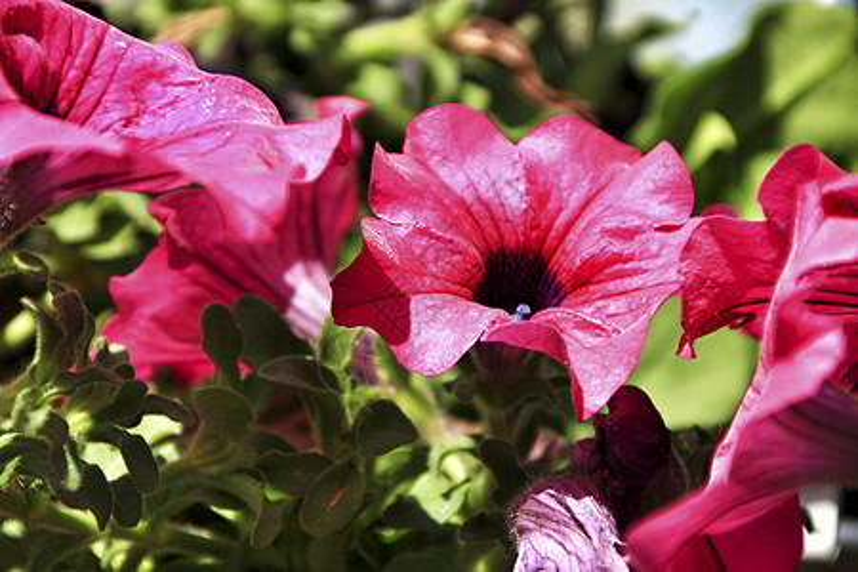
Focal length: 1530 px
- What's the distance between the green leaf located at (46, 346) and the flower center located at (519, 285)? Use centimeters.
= 9.4
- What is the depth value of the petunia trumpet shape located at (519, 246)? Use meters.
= 0.306
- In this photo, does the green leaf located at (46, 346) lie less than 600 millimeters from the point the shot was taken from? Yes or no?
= yes
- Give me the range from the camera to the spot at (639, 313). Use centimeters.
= 27.7
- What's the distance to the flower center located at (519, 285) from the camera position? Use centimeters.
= 31.1
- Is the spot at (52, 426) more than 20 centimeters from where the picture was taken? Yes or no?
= yes
